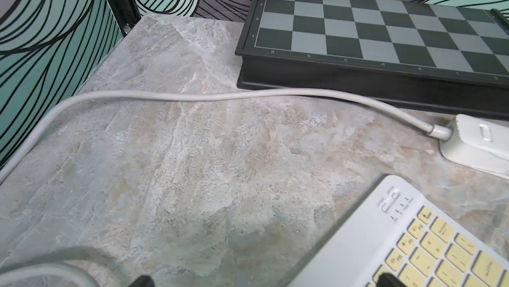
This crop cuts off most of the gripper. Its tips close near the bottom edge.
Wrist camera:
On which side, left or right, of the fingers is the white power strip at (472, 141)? right
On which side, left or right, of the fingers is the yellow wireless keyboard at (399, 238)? right
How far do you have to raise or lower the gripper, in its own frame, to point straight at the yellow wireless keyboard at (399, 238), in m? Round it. down: 0.05 m
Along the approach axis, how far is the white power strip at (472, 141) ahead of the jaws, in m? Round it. roughly 0.13 m
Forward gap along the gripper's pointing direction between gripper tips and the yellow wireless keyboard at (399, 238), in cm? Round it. roughly 7 cm
